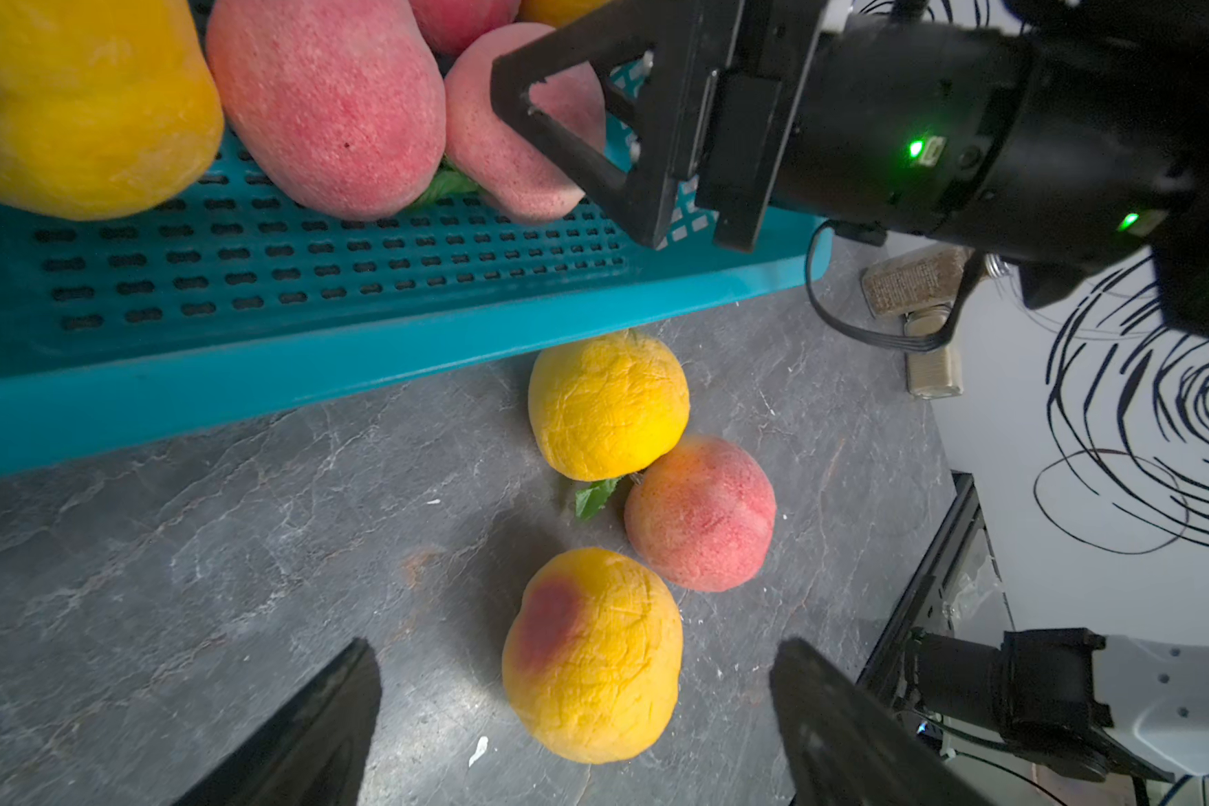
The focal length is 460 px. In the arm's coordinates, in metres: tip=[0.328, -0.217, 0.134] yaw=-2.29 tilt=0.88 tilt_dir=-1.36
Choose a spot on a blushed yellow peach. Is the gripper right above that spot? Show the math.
Blushed yellow peach: at (593, 657)
Spot straight below the gripper: (398, 577)
Offset right in the image ≈ 0.055 m
Offset up in the image ≈ -0.025 m
Image right, in the arm's axes = (cos(yaw), sin(yaw)) = (cos(-2.29), sin(-2.29)) = (-0.659, -0.752)
Image up, in the arm's axes = (-sin(yaw), cos(yaw)) = (0.752, -0.659)
Move = offset right * image right + offset up * image up = 0.055 * (-0.659, -0.752) + (-0.025) * (0.752, -0.659) = (-0.055, -0.025) m
Target = tip + move = (0.328, -0.217) + (-0.055, -0.025) = (0.273, -0.242) m
Length of the move = sqrt((-0.055)^2 + (-0.025)^2) = 0.060 m
Lined up (within 0.02 m)? 0.060 >= 0.02, so no
